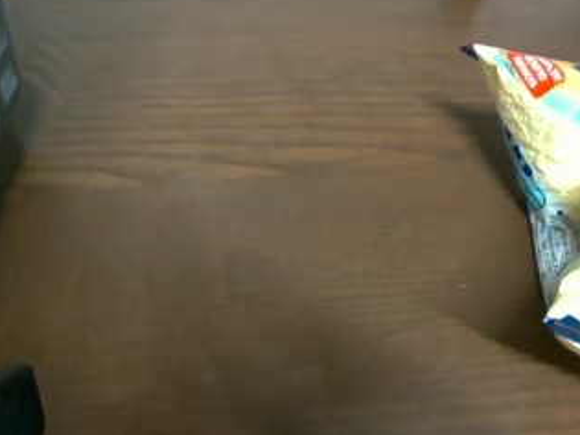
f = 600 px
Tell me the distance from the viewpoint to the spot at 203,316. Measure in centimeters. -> 26.2
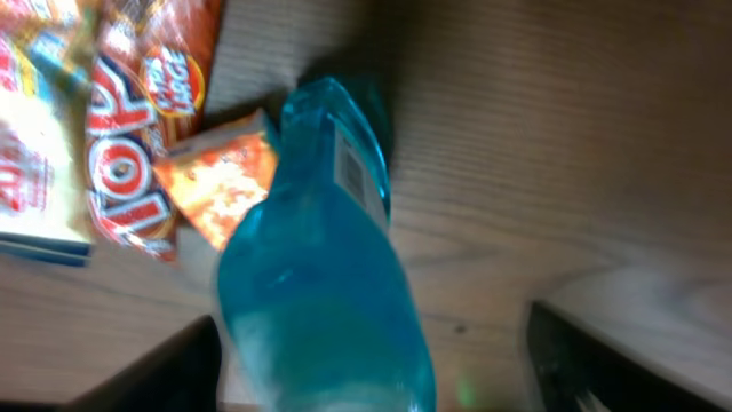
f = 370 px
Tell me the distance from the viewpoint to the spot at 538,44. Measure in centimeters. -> 16.6
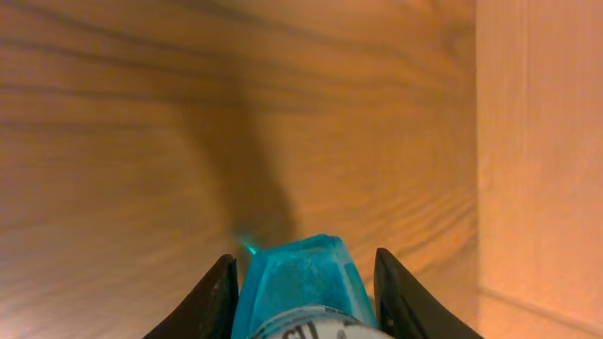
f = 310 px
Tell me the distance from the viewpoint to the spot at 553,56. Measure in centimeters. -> 29.7
